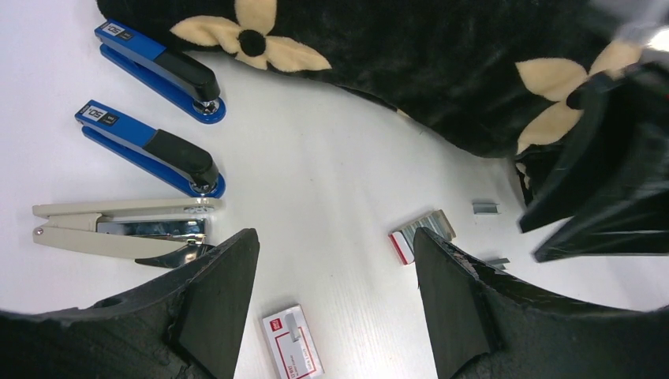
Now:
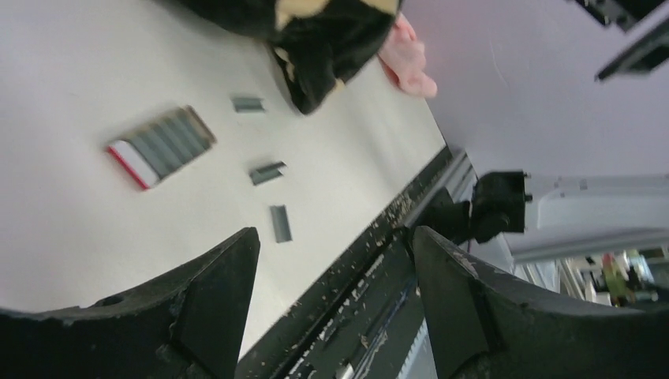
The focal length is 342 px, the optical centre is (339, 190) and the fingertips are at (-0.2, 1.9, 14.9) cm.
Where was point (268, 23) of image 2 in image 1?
[511, 150]
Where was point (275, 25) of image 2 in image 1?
[516, 151]
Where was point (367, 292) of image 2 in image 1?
out of view
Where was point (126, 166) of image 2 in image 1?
[398, 248]
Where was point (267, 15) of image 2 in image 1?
[509, 146]
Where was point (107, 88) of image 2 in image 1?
[394, 198]
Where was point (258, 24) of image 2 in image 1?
[501, 152]
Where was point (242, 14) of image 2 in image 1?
[490, 145]
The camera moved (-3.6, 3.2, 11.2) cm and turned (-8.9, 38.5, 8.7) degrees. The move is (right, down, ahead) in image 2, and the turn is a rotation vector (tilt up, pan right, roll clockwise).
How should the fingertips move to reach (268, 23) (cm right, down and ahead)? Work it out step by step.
Match in image 1: (511, 150)
Lens distortion: small
Without the rotation = (511, 150) rotated by (8.9, -38.5, -8.7) degrees = (258, 92)
Parallax in y = 92 − 23 = 69 px
Pixels from centre = 92 − 190 = -98 px
Depth = (focal length × move down − pixels from centre × move ahead) / parallax = (342 × 3.2 − (-98) × 11.2) / 69 = (1094.4 − (-1097.6)) / 69 = 2192 / 69 = 31.8 cm
Right of the camera ≈ -6.7 cm
Down from the camera ≈ -15.6 cm
Offset = (right, down, depth) − fingertips = (-6.7, -15.6, 31.8) − (-0.2, 1.9, 14.9) = (-6.5, -17.5, 16.9) cm
Is that point where the fingertips would close? no
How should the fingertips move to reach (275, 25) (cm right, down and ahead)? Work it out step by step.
Match in image 1: (516, 151)
Lens distortion: small
Without the rotation = (516, 151) rotated by (8.9, -38.5, -8.7) degrees = (262, 92)
Parallax in y = 92 − 25 = 67 px
Pixels from centre = 92 − 190 = -98 px
Depth = (focal length × move down − pixels from centre × move ahead) / parallax = (342 × 3.2 − (-98) × 11.2) / 67 = (1094.4 − (-1097.6)) / 67 = 2192 / 67 = 32.7 cm
Right of the camera = (x − centre x) × depth / focal length = (275 − 339) × 32.7 / 342 = -6.1 cm
Down from the camera = (y − centre y) × depth / focal length = (25 − 190) × 32.7 / 342 = -15.8 cm
Offset = (right, down, depth) − fingertips = (-6.1, -15.8, 32.7) − (-0.2, 1.9, 14.9) = (-5.9, -17.7, 17.8) cm
Is that point where the fingertips would close? no
